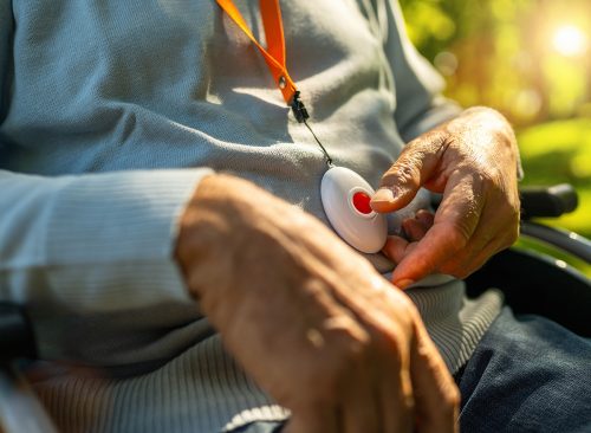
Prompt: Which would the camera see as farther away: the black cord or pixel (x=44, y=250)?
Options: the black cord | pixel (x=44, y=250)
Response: the black cord

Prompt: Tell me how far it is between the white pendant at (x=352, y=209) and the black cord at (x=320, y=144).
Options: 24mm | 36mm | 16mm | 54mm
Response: 54mm

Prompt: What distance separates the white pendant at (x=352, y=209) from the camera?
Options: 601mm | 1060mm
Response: 601mm

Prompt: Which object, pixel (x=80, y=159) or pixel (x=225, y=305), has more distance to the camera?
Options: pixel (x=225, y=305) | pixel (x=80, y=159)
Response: pixel (x=80, y=159)

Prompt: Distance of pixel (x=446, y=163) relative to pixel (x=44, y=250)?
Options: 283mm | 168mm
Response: 283mm

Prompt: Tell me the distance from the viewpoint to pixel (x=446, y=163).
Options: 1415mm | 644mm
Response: 644mm

